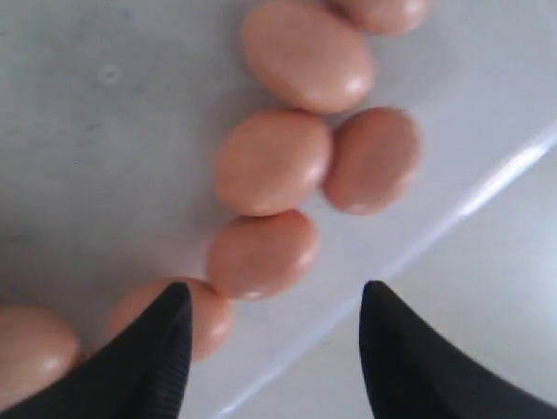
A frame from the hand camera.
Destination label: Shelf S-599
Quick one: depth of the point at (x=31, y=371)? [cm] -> 19.8 centimeters
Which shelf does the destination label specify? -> The destination label specifies shelf S-599.
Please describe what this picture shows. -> The picture shows several orange-brown eggs lying on a pale grey surface, with two dark gripper fingers at the bottom edge.
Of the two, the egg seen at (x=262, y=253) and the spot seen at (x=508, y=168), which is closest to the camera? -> the egg
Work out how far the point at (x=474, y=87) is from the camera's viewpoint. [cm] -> 25.1 centimeters
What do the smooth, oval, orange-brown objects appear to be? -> Brown eggs.
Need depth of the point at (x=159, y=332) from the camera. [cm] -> 9.3 centimeters
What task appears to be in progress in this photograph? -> A gripper appears to be reaching in to pick up an egg.
